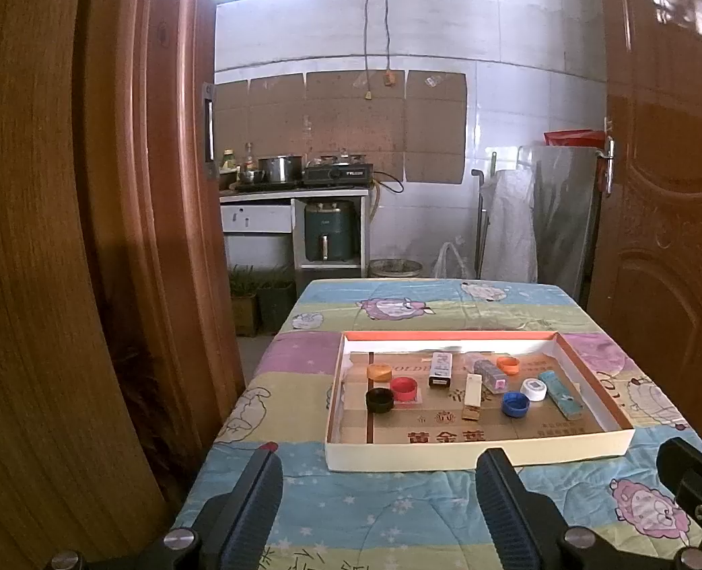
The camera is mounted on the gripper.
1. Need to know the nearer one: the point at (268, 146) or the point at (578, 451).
point at (578, 451)
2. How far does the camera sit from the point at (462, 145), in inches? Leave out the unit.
86.4
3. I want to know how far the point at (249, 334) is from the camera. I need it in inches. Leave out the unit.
83.1
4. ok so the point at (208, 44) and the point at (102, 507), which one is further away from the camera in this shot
point at (208, 44)
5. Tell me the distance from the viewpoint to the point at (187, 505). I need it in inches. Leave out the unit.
11.7
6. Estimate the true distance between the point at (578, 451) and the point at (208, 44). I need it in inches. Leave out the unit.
21.3
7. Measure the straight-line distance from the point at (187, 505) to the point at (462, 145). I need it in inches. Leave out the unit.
89.3
